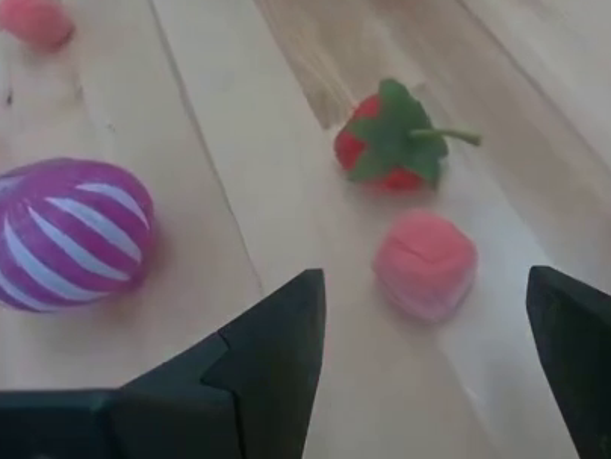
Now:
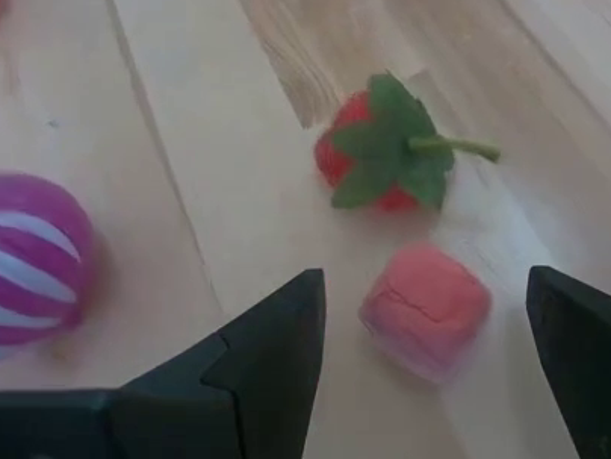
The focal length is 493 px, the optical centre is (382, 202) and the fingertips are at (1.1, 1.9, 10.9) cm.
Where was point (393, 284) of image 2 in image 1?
[398, 237]
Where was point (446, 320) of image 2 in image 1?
[440, 262]
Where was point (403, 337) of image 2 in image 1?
[406, 277]
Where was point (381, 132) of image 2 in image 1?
[387, 125]
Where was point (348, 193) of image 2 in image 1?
[362, 169]
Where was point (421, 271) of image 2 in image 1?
[420, 228]
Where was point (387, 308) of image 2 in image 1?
[393, 256]
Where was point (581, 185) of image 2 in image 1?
[551, 172]
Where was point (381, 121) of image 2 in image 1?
[387, 116]
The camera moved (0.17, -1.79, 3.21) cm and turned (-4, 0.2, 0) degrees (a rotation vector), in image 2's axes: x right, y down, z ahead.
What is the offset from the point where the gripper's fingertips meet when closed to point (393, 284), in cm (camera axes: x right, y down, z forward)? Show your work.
Match in image 1: (398, 237)
Lens distortion: small
With the camera's turn undone = (398, 237) rotated by (4, -0.2, 0) degrees = (396, 203)
Shift in y = 203 - 284 = -81 px
Pixels from centre = 203 - 202 = 1 px
Depth = (focal length · move down - pixels from centre · move ahead) / shift = (493 · (-1.79) - 1 · 3.21) / (-81) = (-882.47 - 3.21) / (-81) = -885.68 / (-81) = 10.9 cm
Right of the camera = (x - centre x) · depth / focal length = (393 - 382) · 10.9 / 493 = 0.2 cm
Down from the camera = (y - centre y) · depth / focal length = (284 - 202) · 10.9 / 493 = 1.8 cm
From the fingertips = (right, down, depth) - fingertips = (0.2, 1.8, 10.9) - (1.1, 1.9, 10.9) = (-0.9, -0.1, 0.0) cm
Between the fingers? yes
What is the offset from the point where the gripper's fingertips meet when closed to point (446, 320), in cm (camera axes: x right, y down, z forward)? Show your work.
Match in image 1: (440, 262)
Lens distortion: small
With the camera's turn undone = (440, 262) rotated by (4, -0.2, 0) degrees = (438, 227)
Shift in y = 227 - 320 = -93 px
Pixels from centre = 227 - 202 = 25 px
Depth = (focal length · move down - pixels from centre · move ahead) / shift = (493 · (-1.79) - 25 · 3.21) / (-93) = (-882.47 - 80.25) / (-93) = -962.72 / (-93) = 10.4 cm
Right of the camera = (x - centre x) · depth / focal length = (446 - 382) · 10.4 / 493 = 1.4 cm
Down from the camera = (y - centre y) · depth / focal length = (320 - 202) · 10.4 / 493 = 2.5 cm
From the fingertips = (right, down, depth) - fingertips = (1.4, 2.5, 10.4) - (1.1, 1.9, 10.9) = (0.3, 0.6, -0.5) cm
Between the fingers? yes
